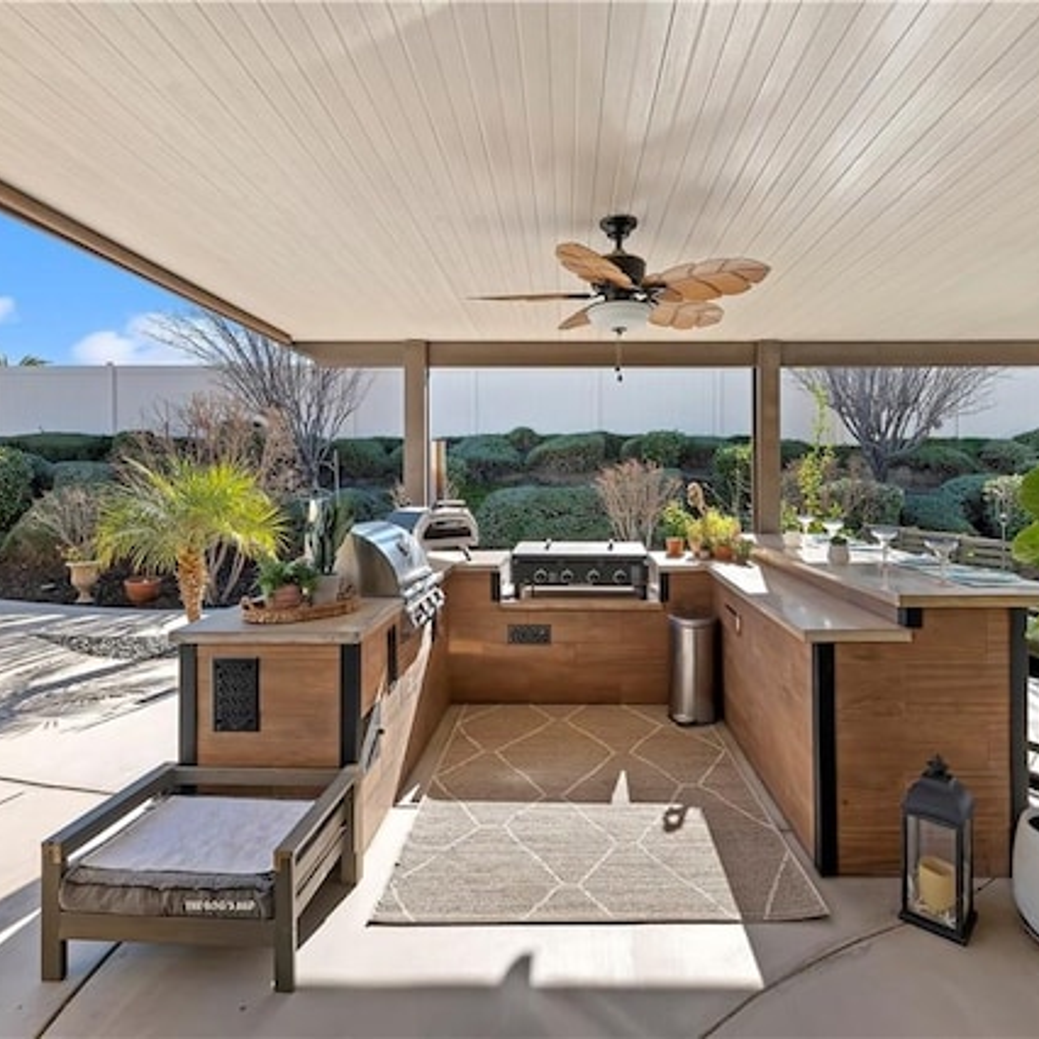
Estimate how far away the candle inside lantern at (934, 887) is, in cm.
202.3
